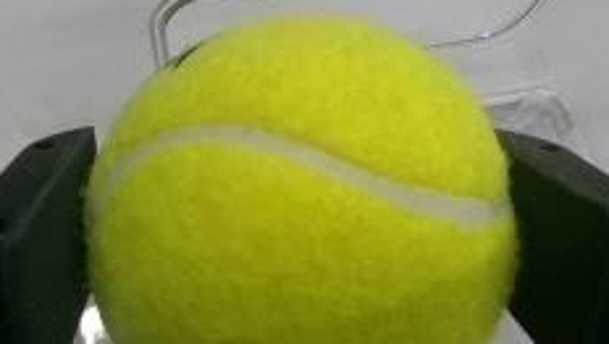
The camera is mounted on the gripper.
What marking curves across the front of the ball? A pale, wavy seam line
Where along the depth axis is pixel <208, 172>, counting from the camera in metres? 0.075 m
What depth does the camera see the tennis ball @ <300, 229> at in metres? 0.073 m
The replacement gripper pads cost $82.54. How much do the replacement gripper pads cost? The replacement gripper pads cost $82.54.
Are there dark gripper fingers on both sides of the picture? Yes, there is a dark gripper finger on the left and another on the right.
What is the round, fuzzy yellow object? It is a tennis ball.
